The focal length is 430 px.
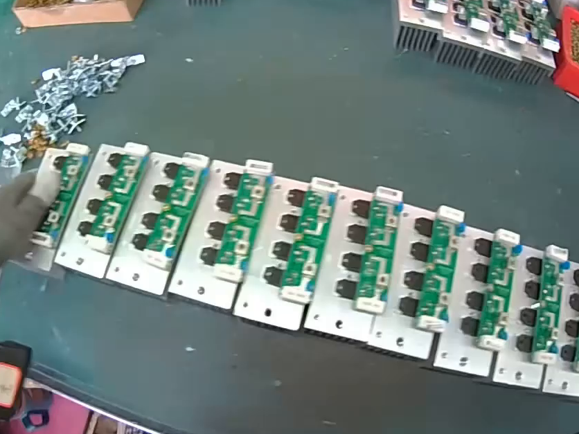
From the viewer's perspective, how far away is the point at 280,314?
1.149 feet

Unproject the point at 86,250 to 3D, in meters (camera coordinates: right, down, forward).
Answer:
(-0.186, 0.031, 0.362)

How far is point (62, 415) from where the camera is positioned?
702 mm

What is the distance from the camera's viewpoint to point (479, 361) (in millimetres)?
336

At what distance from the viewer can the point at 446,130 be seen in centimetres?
46.9

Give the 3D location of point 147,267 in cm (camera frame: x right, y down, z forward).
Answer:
(-12.4, 4.4, 35.8)

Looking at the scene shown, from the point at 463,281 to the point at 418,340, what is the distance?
2.68 inches

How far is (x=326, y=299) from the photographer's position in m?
0.354

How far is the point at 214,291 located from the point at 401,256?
0.539ft

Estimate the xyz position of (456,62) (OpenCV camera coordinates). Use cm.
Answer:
(22.2, -19.7, 49.8)

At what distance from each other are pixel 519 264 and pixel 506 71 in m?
0.273

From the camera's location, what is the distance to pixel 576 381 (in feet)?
1.056

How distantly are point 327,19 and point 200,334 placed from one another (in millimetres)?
427

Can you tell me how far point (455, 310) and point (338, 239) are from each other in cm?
12.3

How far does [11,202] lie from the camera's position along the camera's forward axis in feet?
1.081

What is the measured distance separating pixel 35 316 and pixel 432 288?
1.296ft

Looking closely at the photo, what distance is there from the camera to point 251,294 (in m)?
0.354

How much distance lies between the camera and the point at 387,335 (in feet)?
1.128
